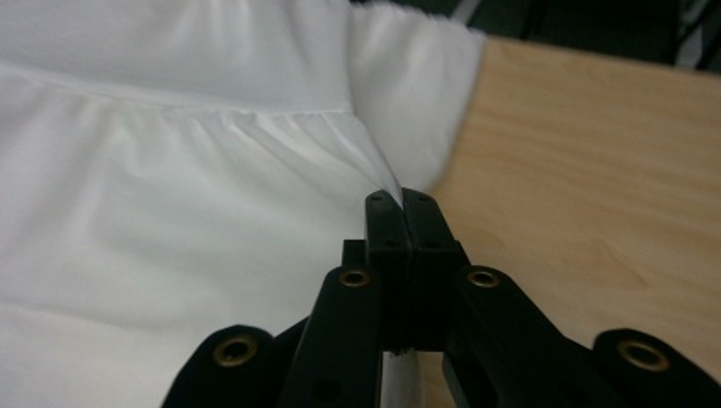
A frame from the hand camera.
Q1. In this picture, how far from the camera is the white garment at column 170, row 211 (centimetres)?
A1. Approx. 22.0 centimetres

Q2. I wonder if the point at column 26, row 277 is further away from the camera than the point at column 420, row 89. (yes/no)
A2. No

Q3. Is the point at column 488, row 157 more remote from the camera than the point at column 223, row 279? (yes/no)
A3. Yes

